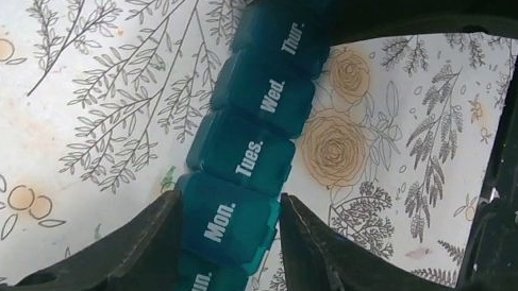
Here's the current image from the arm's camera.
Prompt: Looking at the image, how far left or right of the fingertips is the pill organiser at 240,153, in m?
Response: 0.004 m to the right

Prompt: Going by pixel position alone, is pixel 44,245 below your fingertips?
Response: yes

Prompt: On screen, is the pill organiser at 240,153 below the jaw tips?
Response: no

